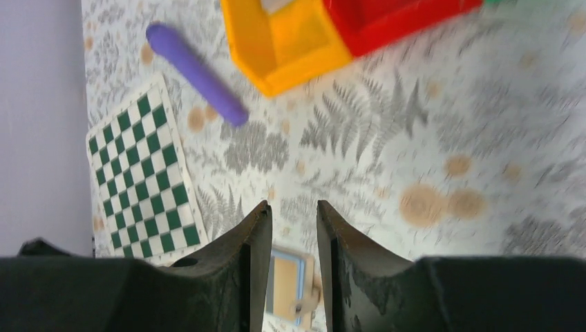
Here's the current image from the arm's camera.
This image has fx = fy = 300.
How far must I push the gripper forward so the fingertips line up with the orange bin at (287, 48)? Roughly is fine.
28 cm

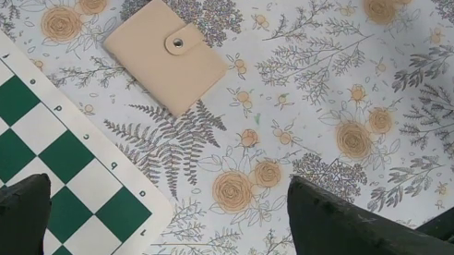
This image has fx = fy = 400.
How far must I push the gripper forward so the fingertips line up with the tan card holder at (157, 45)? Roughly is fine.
23 cm

